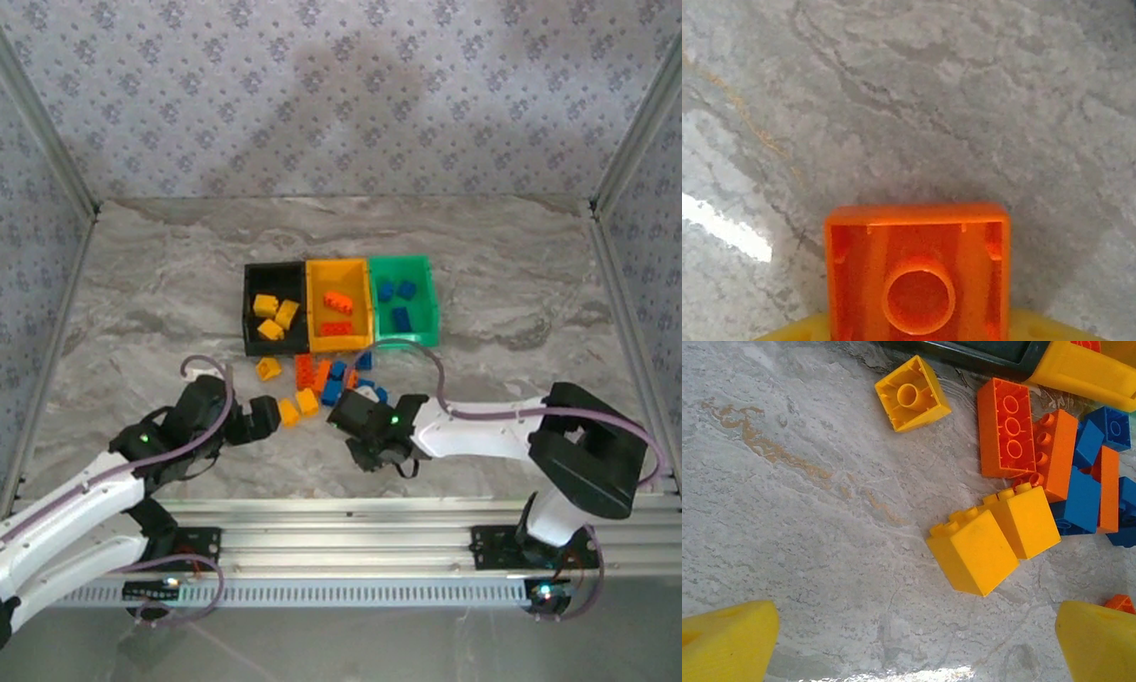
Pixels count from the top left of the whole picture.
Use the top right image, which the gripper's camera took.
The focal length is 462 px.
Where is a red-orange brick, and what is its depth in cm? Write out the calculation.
Pixel: (917, 317)
Opposite edges: (831, 324), (1006, 324)
Span in pixels = 1006 − 831 = 175 px
True span ≈ 3.0 cm
Depth = focal length × true span ÷ span in pixels = 462 × 3.0 ÷ 175 = 7.9 cm
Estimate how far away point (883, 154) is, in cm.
9.0
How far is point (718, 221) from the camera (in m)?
0.09
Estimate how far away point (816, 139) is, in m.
0.09
